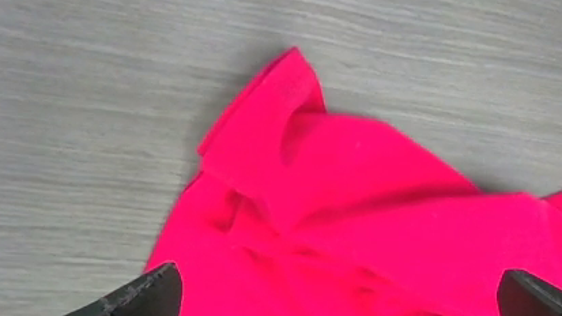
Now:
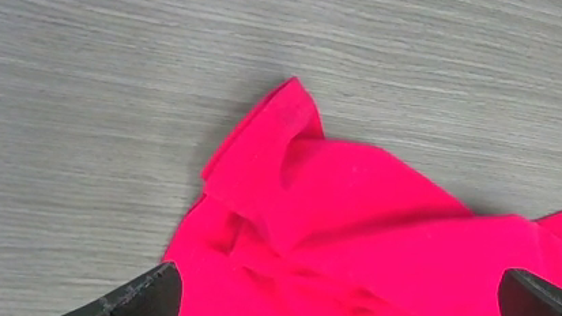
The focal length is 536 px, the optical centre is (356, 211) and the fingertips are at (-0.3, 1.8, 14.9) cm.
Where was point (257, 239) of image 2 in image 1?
[257, 217]
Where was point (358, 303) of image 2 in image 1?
[360, 282]
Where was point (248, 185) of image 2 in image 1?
[246, 162]
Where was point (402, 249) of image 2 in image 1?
[406, 229]
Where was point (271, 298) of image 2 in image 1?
[271, 278]
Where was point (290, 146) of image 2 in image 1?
[291, 120]
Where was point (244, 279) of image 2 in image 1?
[243, 259]
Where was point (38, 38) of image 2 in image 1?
[23, 5]
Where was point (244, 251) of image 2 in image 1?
[243, 229]
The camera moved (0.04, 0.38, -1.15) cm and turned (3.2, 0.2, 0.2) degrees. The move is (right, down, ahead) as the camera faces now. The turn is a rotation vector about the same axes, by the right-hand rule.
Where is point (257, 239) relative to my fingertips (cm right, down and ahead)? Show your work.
Same point in image 1: (257, 217)
Lens distortion: small
Corrected for the turn = (257, 217) rotated by (-3.2, -0.2, -0.2) degrees = (255, 247)
Parallax in y = 247 - 239 = 8 px, too small to triangulate
Estimated depth ≈ 28.9 cm
Right of the camera = (x - centre x) × depth / focal length = (257 - 356) × 28.9 / 536 = -5.3 cm
Down from the camera = (y - centre y) × depth / focal length = (239 - 211) × 28.9 / 536 = 1.5 cm
From the fingertips = (right, down, depth) - fingertips = (-5.3, 1.5, 28.9) - (-0.3, 1.8, 14.9) = (-5.0, -0.3, 14.0) cm
Between the fingers? no
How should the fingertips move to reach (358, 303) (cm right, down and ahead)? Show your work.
Same point in image 1: (360, 282)
Lens distortion: small
Corrected for the turn = (360, 282) rotated by (-3.2, -0.2, -0.2) degrees = (358, 313)
Parallax in y = 313 - 303 = 10 px
Pixels from centre = 313 - 211 = 102 px
Depth = (focal length × move down - pixels from centre × move ahead) / parallax = (536 × 0.38 - 102 × (-1.15)) / 10 = (203.68 - (-117.3)) / 10 = 320.98 / 10 = 32.1 cm
Right of the camera = (x - centre x) × depth / focal length = (358 - 356) × 32.1 / 536 = 0.1 cm
Down from the camera = (y - centre y) × depth / focal length = (303 - 211) × 32.1 / 536 = 5.5 cm
From the fingertips = (right, down, depth) - fingertips = (0.1, 5.5, 32.1) - (-0.3, 1.8, 14.9) = (0.4, 3.7, 17.2) cm
Between the fingers? no
